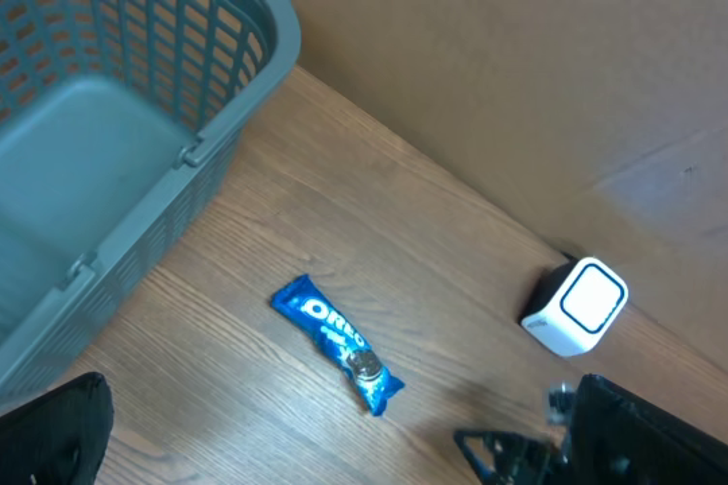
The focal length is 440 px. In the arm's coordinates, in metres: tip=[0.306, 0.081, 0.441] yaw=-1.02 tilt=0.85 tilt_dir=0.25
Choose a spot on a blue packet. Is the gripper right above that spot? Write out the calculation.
Blue packet: pixel (299, 302)
Spot straight below the gripper: (209, 399)
Gap right in the picture ≈ 0.093 m
Gap up in the picture ≈ 0.113 m
Picture right, in the arm's axes = (cos(yaw), sin(yaw)) = (cos(-1.02), sin(-1.02)) = (0.523, -0.852)
Picture up, in the arm's axes = (-sin(yaw), cos(yaw)) = (0.852, 0.523)
Move = gap right · picture right + gap up · picture up = 0.093 · (0.523, -0.852) + 0.113 · (0.852, 0.523) = (0.145, -0.020) m
New position = tip + move = (0.306, 0.081) + (0.145, -0.020) = (0.451, 0.061) m
Distance to move = √(0.145² + (-0.020)²) = 0.146 m
Lined up (within 0.02 m)? 0.146 ≥ 0.02, so no
